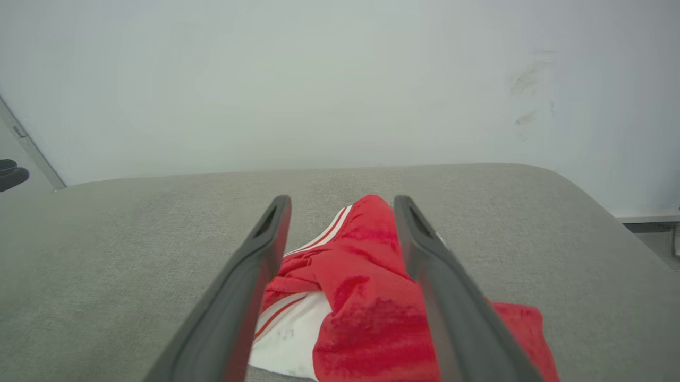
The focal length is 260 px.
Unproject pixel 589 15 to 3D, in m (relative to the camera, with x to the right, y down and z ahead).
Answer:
(0.484, -0.333, 0.466)

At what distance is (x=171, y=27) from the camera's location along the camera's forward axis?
21.72 inches

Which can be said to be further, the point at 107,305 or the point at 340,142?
the point at 340,142

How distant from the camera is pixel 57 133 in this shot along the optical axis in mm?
730

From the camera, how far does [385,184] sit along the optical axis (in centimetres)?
43.0

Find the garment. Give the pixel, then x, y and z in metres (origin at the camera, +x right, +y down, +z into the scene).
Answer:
(360, 297), at (0.016, 0.079, 0.186)

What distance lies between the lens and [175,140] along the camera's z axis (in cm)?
70.2

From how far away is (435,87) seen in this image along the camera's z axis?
0.57 m

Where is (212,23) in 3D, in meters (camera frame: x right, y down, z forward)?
(-0.270, -0.352, 0.542)

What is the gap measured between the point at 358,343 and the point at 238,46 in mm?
613

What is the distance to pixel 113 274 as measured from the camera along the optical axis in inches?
12.21

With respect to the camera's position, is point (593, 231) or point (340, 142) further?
point (340, 142)

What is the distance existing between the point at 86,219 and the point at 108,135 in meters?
0.42

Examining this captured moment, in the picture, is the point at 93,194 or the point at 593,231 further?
the point at 93,194

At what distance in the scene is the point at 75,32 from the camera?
1.873ft

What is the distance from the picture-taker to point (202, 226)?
1.218 ft

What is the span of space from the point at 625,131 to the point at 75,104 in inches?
55.11

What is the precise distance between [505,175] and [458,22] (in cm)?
31.6
